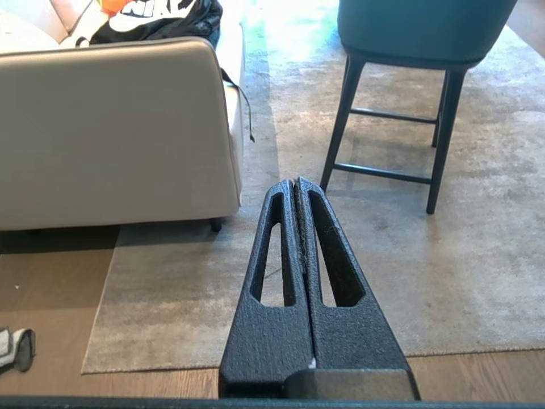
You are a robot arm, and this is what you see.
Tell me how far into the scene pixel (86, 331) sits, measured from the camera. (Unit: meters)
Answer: It's roughly 1.01 m from the lens.
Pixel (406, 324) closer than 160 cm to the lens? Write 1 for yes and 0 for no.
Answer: 1
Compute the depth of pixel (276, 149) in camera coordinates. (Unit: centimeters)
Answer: The depth is 149 cm.
